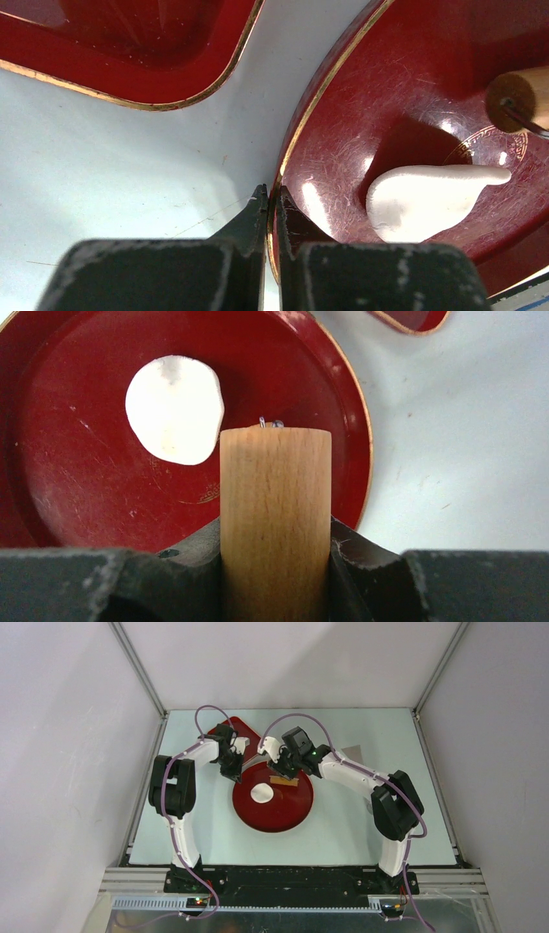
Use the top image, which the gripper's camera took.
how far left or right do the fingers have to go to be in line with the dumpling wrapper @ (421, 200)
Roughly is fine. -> Right by 9 centimeters
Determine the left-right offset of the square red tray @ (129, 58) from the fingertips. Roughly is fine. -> Left by 5 centimeters
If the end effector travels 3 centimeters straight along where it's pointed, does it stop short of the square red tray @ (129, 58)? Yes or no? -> No
